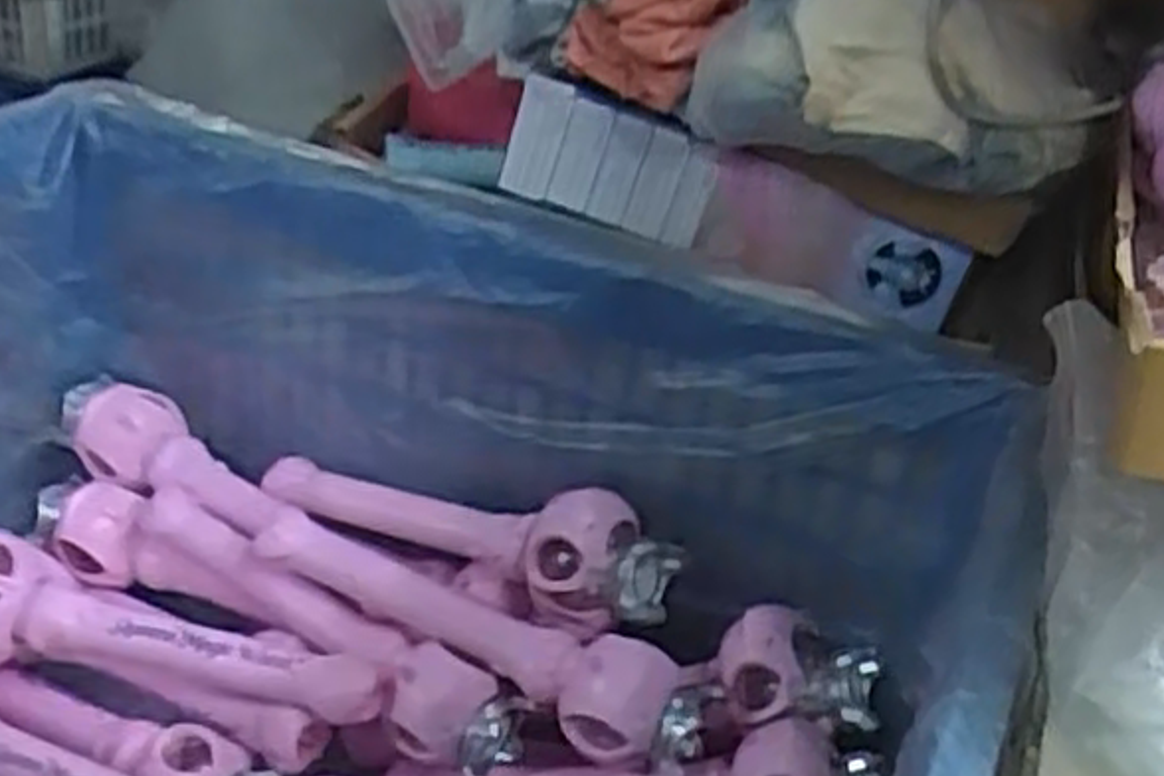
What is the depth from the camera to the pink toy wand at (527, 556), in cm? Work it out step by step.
Edges: (273, 465), (667, 617)
True span parallel to the image plane ≈ 31.8 cm
Span in pixels = √((667 - 273)² + (617 - 465)²) = 422 px
Focal length ≈ 1310 px
Distance from the camera = focal length · true span / span in pixels = 1310 · 31.8 / 422 = 98.7 cm
